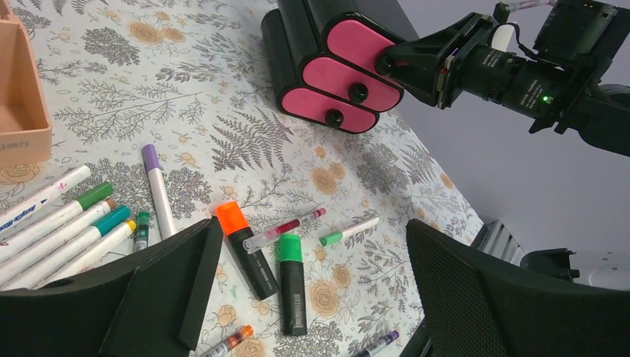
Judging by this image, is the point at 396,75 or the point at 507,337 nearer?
the point at 507,337

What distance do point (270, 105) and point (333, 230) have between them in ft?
0.71

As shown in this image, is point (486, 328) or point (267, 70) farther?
point (267, 70)

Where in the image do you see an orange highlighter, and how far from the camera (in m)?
(245, 249), 0.320 m

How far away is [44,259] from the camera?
23.1 centimetres

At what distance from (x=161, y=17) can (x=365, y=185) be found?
395 mm

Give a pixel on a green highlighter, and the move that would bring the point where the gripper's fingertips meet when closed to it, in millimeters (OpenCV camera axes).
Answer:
(291, 282), offset (-24, 86, 181)

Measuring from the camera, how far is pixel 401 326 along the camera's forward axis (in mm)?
404

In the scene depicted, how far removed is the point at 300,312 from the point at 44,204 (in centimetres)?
24.0

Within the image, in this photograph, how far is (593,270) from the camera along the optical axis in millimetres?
395

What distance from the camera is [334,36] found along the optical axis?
0.40m

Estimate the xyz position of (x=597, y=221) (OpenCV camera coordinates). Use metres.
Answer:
(0.575, 0.080, 0.646)

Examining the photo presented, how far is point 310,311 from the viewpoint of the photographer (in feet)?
1.12

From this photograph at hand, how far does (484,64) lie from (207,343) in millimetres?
411

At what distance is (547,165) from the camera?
0.67m

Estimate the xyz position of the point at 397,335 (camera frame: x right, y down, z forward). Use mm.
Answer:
(97, 185, 383)

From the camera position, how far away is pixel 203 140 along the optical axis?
383mm

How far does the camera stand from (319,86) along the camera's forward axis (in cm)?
46.1

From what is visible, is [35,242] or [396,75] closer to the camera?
[35,242]
